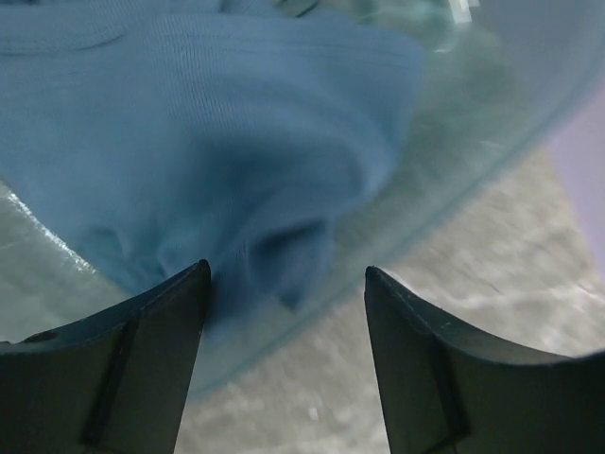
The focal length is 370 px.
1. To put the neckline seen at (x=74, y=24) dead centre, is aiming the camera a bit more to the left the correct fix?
yes
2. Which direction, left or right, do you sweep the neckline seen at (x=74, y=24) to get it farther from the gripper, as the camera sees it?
left
